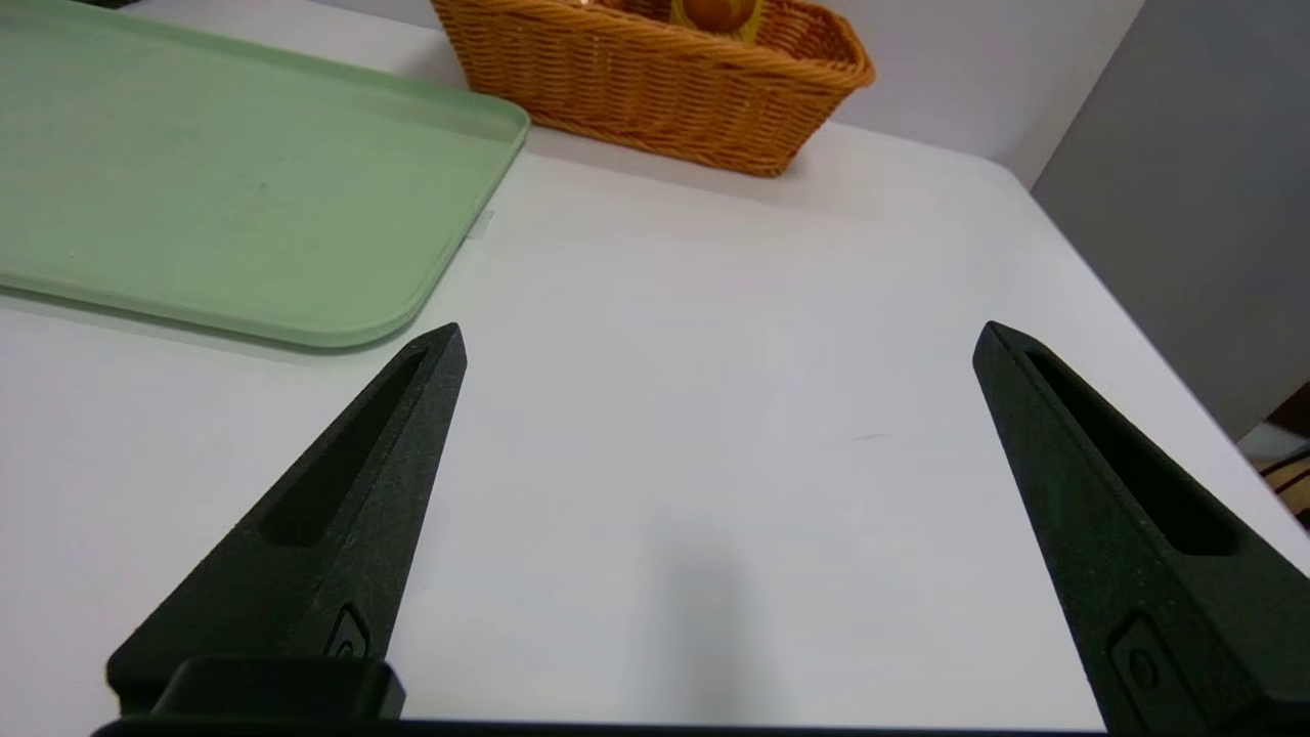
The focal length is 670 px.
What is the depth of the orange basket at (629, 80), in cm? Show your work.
Physical span ≈ 25.2 cm
Opposite edges: (472, 88), (857, 88)
Span in the image = 857 − 472 = 385 px
Depth = focal length × physical span / span in the image = 670 × 25.2 / 385 = 43.9 cm
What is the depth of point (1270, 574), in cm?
6.9
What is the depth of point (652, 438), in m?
0.254
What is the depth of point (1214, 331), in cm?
69.3
